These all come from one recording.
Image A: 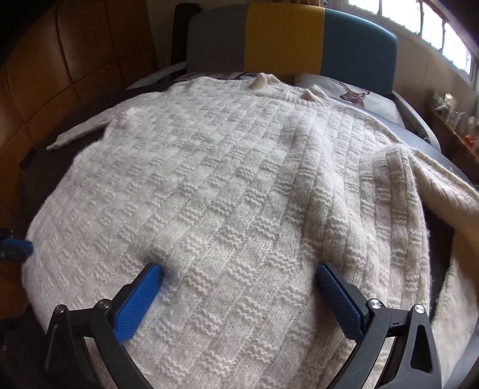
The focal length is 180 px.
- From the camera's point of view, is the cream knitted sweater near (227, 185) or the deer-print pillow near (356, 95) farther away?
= deer-print pillow
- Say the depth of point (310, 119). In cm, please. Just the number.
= 20.5
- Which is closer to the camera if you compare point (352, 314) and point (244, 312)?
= point (352, 314)
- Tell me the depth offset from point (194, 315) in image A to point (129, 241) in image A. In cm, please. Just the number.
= 2.9
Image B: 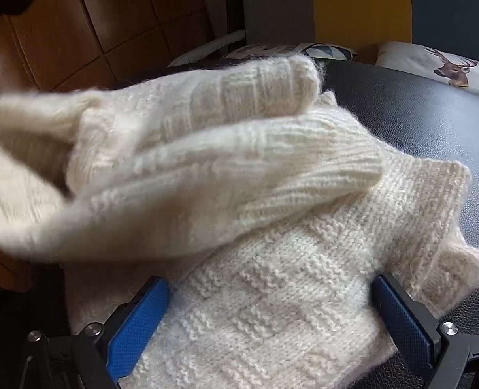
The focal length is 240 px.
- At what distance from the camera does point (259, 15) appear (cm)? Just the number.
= 98.4
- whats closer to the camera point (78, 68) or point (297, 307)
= point (297, 307)
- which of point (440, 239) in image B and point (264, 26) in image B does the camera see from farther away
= point (264, 26) in image B
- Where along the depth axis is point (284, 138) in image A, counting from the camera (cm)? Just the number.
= 18.6
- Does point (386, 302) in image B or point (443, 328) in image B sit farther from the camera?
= point (386, 302) in image B
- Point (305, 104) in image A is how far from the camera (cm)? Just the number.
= 23.8
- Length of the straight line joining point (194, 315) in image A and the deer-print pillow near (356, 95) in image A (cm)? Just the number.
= 77.8
